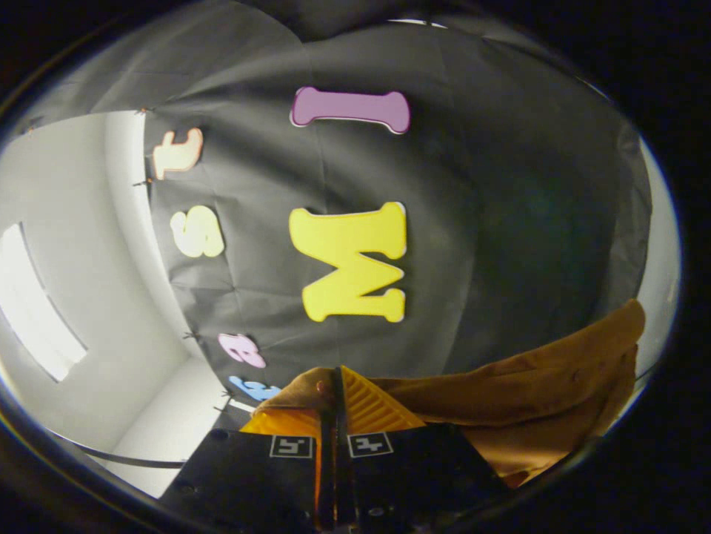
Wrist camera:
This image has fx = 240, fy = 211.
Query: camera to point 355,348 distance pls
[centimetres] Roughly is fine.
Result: About 67 centimeters
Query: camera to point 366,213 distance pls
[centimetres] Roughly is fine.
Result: About 53 centimeters
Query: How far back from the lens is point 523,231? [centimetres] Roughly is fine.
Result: About 49 centimeters
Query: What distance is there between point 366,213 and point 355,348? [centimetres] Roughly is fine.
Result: About 43 centimeters
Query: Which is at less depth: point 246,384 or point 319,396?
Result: Point 319,396
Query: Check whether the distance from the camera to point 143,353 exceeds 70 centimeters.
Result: Yes
